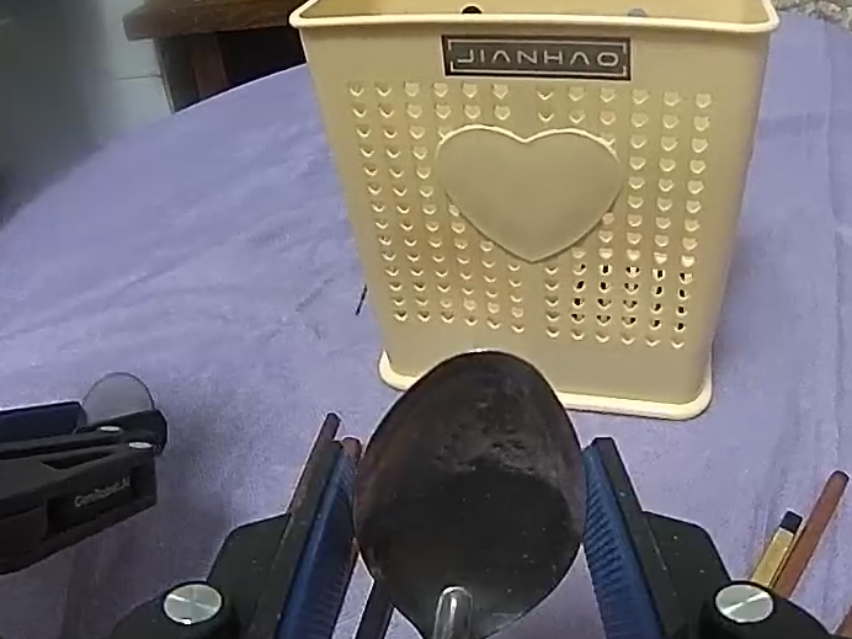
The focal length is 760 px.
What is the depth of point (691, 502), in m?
0.244
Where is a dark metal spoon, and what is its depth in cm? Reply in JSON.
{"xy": [472, 498], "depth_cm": 10.7}
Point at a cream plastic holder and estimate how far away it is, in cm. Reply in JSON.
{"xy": [539, 190], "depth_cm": 22.9}
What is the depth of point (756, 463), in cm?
25.4
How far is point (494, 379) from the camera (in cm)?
11.8
